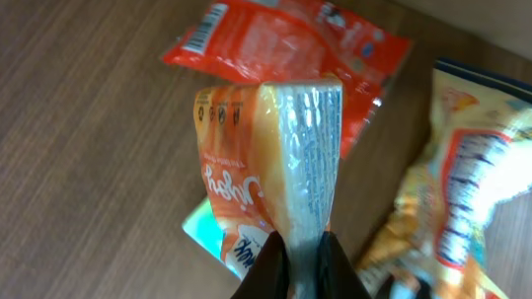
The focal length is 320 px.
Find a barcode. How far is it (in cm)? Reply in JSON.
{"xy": [197, 42], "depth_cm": 23.2}
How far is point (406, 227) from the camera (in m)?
0.23
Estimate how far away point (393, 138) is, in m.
0.27
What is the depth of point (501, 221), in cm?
26.8
